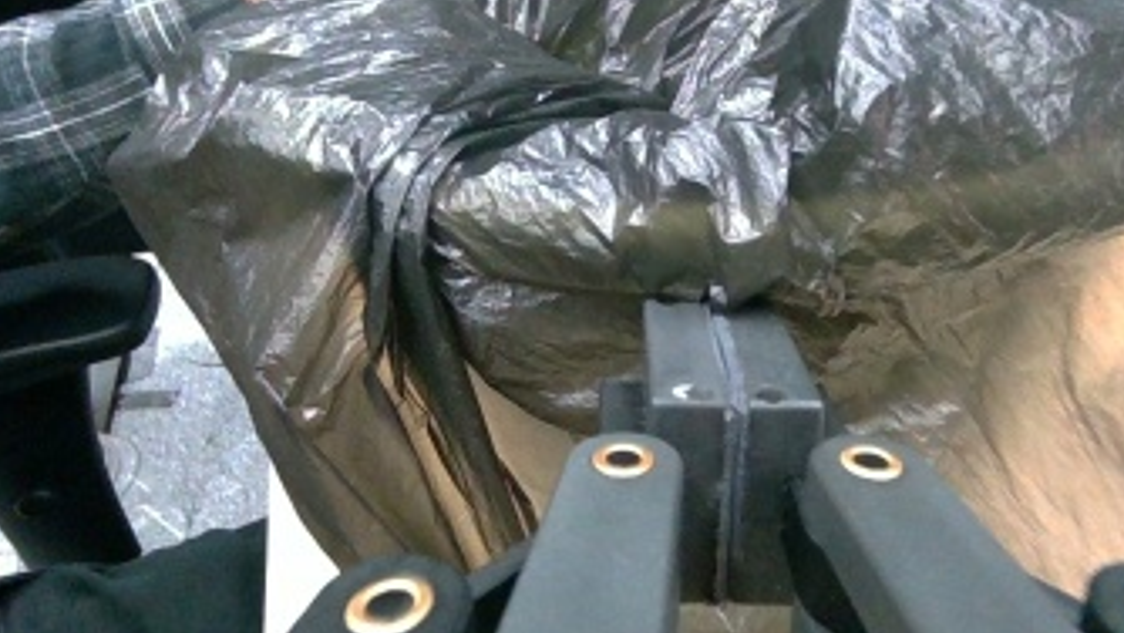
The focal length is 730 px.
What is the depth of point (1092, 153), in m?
0.116
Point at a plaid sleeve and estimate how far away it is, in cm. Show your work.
Location: (31, 85)
Edges: (45, 15), (98, 210)
Apparent size = sqrt((98 - 45)^2 + (210 - 15)^2) = 202 px
True size: about 9.1 cm
Depth = focal length * true size / apparent size = 730 * 9.1 / 202 = 32.9 cm
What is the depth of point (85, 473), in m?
0.481
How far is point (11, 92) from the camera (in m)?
0.328
